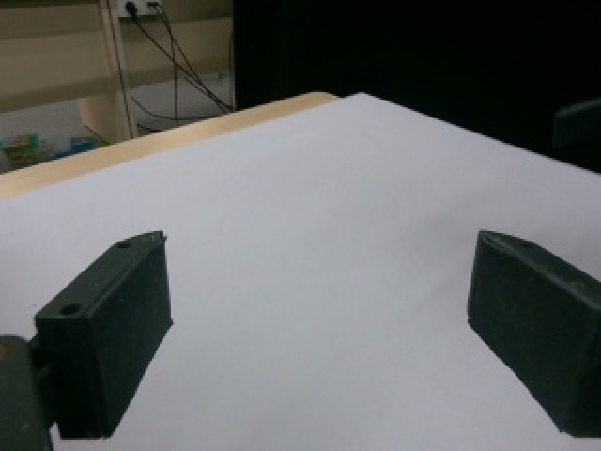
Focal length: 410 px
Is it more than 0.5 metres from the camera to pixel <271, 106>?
Yes
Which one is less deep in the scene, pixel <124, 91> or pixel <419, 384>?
pixel <419, 384>
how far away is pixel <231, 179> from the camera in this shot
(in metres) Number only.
0.44
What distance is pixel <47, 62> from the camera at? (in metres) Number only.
1.39
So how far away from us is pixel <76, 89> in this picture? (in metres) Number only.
1.49
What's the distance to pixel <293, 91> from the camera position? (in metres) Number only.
1.50
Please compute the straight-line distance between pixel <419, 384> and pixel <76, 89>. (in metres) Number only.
1.66
